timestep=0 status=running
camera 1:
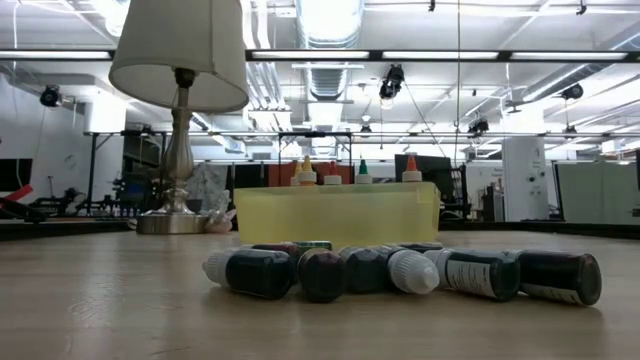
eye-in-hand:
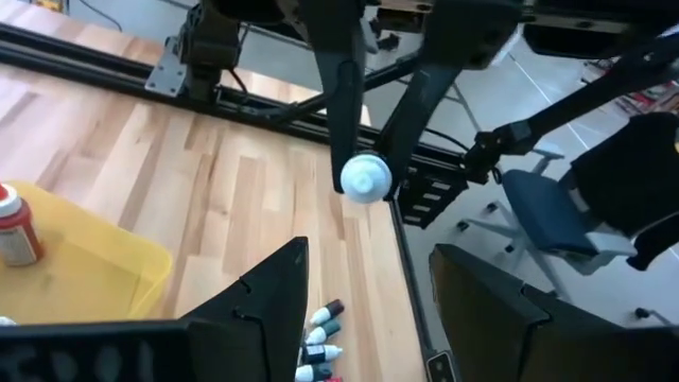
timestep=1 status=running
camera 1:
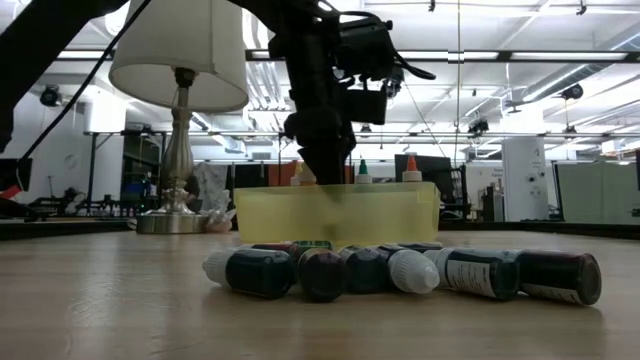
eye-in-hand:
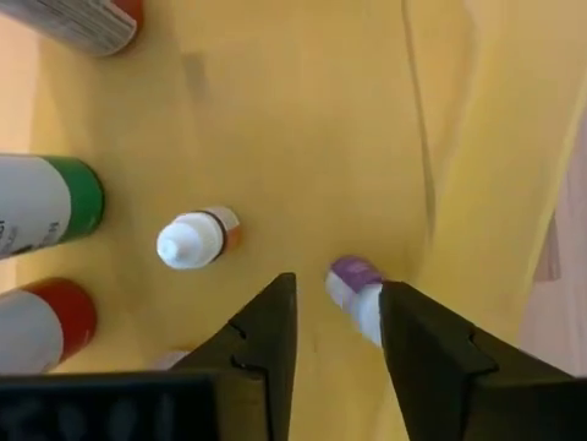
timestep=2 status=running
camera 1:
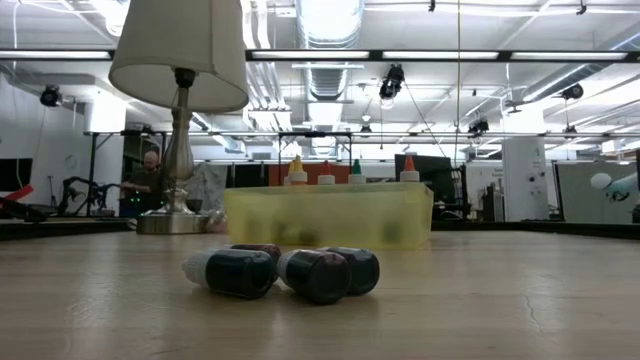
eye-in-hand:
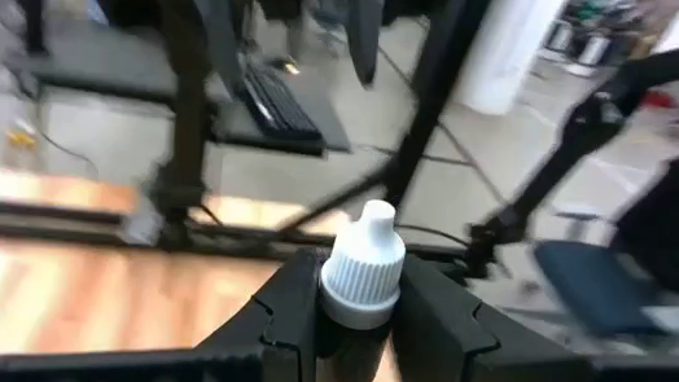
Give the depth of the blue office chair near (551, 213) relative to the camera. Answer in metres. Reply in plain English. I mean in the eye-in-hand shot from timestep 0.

The camera's distance to the blue office chair near (551, 213) comes out to 1.71 metres.

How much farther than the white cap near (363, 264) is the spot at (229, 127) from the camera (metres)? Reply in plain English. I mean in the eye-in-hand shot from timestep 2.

The range offset of the spot at (229, 127) beyond the white cap near (363, 264) is 0.92 metres.

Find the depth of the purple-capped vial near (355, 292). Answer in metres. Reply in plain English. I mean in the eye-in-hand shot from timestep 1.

The depth of the purple-capped vial near (355, 292) is 0.14 metres.

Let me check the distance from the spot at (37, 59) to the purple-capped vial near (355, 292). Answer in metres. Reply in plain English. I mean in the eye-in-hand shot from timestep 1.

Straight-line distance, the spot at (37, 59) to the purple-capped vial near (355, 292): 0.16 metres.

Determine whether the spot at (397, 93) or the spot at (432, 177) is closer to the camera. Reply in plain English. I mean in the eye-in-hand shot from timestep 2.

Measured from the camera, the closer of the spot at (397, 93) and the spot at (432, 177) is the spot at (432, 177).

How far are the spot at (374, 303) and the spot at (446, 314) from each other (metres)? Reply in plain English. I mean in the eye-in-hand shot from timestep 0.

The 3D distance between the spot at (374, 303) and the spot at (446, 314) comes to 0.42 metres.

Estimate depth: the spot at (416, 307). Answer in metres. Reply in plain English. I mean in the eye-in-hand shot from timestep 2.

The scene depth at the spot at (416, 307) is 0.08 metres.

